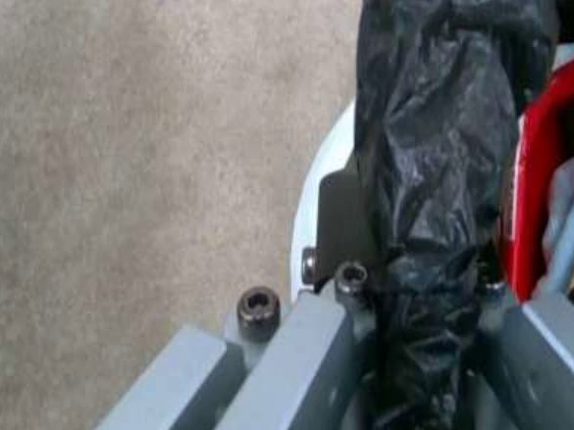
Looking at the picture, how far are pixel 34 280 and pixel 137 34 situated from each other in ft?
0.70

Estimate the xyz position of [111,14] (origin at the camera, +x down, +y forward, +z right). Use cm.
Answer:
(-16.7, 54.2, -19.2)

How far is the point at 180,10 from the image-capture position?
0.54 metres

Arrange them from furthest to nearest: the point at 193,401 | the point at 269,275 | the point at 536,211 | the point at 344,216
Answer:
1. the point at 269,275
2. the point at 536,211
3. the point at 344,216
4. the point at 193,401

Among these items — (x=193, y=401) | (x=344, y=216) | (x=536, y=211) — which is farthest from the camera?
(x=536, y=211)

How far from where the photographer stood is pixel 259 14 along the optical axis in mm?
542

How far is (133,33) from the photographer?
0.54 metres

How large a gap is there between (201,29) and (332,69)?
149 millimetres

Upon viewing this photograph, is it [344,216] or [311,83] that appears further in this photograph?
[311,83]

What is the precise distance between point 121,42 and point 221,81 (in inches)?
4.47

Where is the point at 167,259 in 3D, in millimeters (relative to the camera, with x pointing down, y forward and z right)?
(32, 499, -117)

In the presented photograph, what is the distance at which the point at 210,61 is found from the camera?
533 millimetres

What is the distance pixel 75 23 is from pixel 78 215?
0.16 metres

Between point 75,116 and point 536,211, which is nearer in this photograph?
point 536,211

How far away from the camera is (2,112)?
0.52m

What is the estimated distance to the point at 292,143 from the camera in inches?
20.38

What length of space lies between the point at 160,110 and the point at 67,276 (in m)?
0.15

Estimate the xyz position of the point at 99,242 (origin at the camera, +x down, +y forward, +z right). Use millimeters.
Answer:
(19, 501, -183)

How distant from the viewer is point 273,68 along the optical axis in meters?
0.53

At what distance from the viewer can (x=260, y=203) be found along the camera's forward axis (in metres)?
0.51

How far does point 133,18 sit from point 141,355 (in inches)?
10.69

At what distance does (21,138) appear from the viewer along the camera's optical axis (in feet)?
1.70

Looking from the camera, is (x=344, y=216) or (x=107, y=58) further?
(x=107, y=58)
